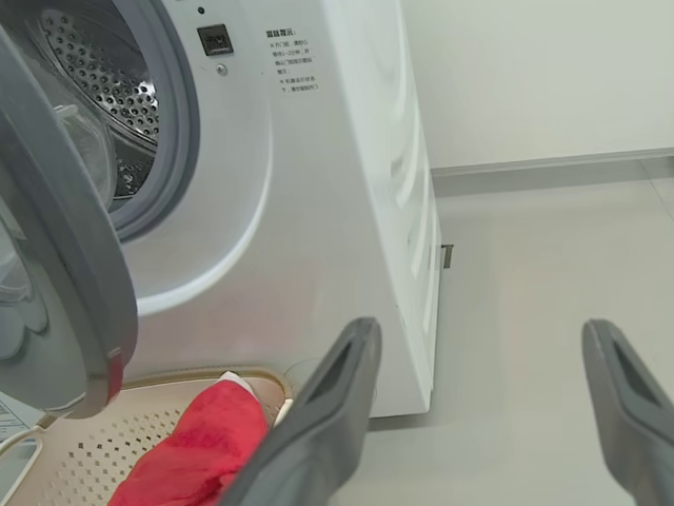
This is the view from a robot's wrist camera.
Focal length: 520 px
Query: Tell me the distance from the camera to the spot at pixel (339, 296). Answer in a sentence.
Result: The distance from the camera to the spot at pixel (339, 296) is 0.51 meters.
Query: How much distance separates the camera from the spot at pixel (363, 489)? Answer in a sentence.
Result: Measured from the camera, the spot at pixel (363, 489) is 0.54 meters away.
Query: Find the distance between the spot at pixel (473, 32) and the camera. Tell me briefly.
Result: The spot at pixel (473, 32) sits 0.92 meters from the camera.
